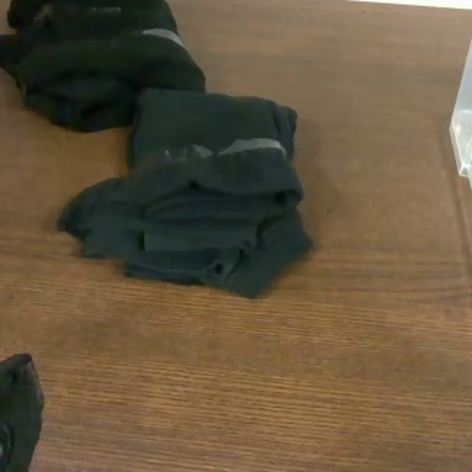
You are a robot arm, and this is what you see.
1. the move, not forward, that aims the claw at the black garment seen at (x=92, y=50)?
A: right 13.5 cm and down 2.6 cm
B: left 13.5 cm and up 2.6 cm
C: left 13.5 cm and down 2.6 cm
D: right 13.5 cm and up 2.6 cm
B
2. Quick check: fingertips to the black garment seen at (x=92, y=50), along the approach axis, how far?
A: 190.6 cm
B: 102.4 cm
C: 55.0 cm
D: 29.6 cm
D
